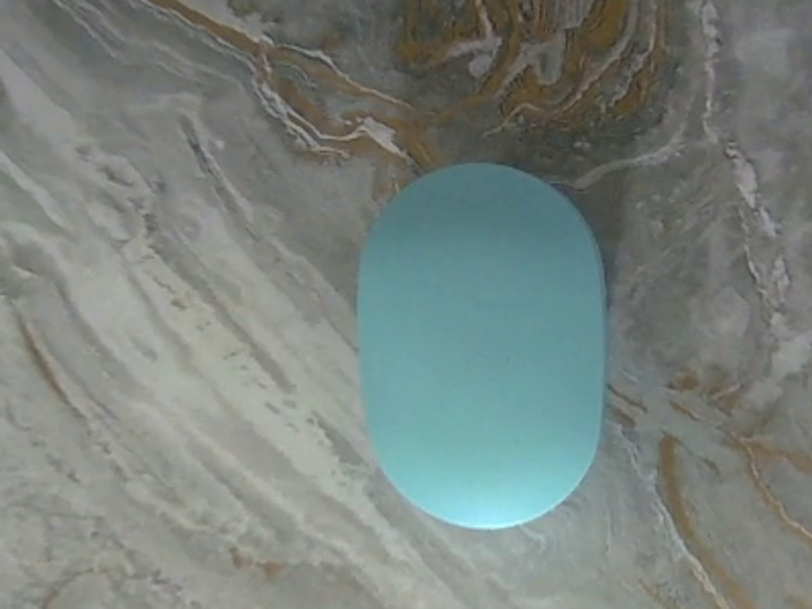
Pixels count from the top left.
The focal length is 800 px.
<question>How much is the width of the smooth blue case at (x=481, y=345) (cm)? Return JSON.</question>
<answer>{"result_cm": 4.0}</answer>
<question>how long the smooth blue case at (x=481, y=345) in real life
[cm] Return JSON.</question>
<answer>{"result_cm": 5.9}</answer>
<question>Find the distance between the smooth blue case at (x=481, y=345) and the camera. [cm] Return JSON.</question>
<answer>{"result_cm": 12.6}</answer>
